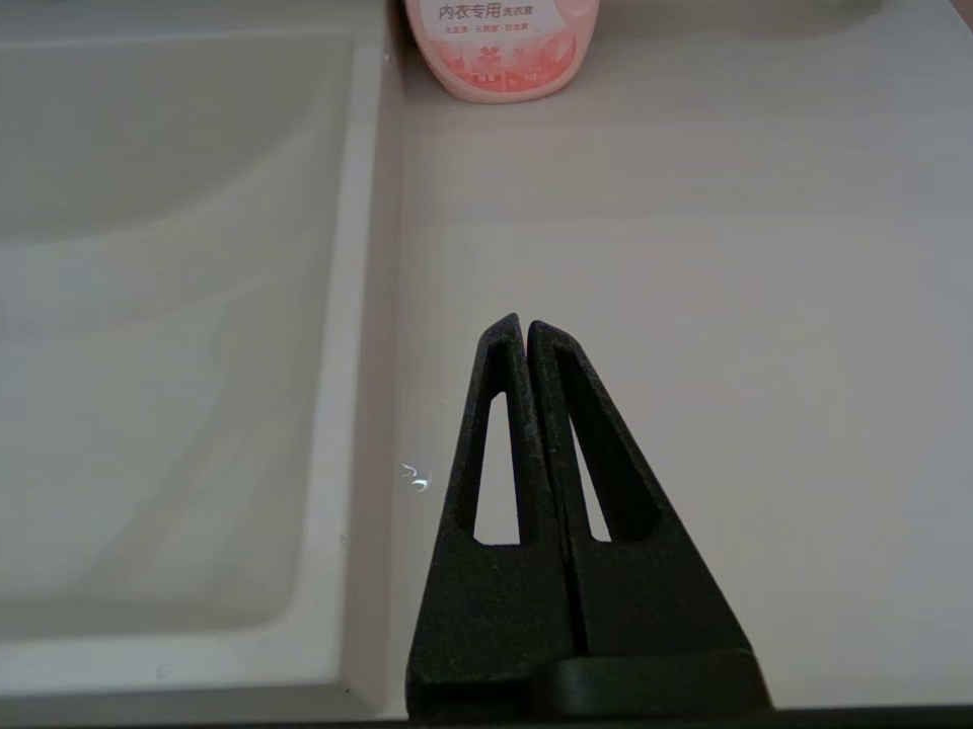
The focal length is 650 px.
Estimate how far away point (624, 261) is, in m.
0.334
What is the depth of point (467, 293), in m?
0.330
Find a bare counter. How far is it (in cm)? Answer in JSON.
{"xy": [795, 353], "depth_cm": 30.2}
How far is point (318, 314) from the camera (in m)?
0.277
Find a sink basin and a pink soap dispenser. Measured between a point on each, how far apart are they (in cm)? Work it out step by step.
Sink basin: at (85, 305), depth ~ 39.7 cm
Pink soap dispenser: at (495, 46), depth ~ 36.5 cm
Gap in the image plane ~ 28.9 cm
Depth gap = 39.7 - 36.5 = 3.2 cm
Distance = sqrt(gap in the image plane**2 + depth gap**2) = sqrt(28.9**2 + 3.2**2) = 29.1 cm
